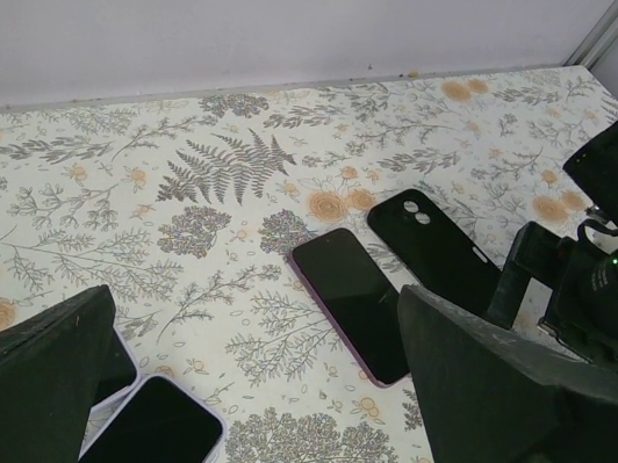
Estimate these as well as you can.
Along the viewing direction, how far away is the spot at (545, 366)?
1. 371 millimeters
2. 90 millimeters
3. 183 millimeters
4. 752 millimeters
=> 2.
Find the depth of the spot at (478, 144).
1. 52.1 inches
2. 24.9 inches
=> 2.
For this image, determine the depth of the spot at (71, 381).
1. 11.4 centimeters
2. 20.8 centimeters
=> 1.
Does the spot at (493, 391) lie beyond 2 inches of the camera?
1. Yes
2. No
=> 1.
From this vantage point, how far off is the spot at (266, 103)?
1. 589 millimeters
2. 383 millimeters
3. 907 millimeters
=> 1.
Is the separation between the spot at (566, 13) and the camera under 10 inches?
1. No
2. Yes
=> 1.
